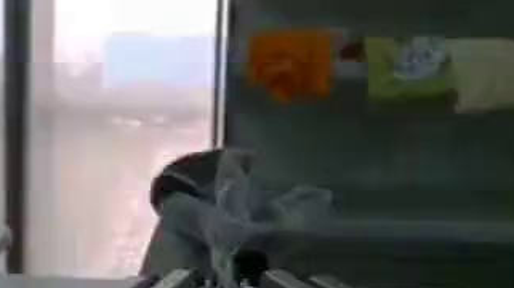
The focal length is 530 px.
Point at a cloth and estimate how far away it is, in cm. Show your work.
Pixel: (497, 69)
Edge pixels: (491, 39), (498, 108)
Size in pixels = sqrt((498 - 491)**2 + (108 - 39)**2) = 69 px
True size ~ 15.3 cm
Depth = focal length * true size / size in pixels = 530 * 15.3 / 69 = 117.5 cm
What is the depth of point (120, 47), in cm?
176.2
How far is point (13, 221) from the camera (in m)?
1.848
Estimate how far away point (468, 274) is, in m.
1.561
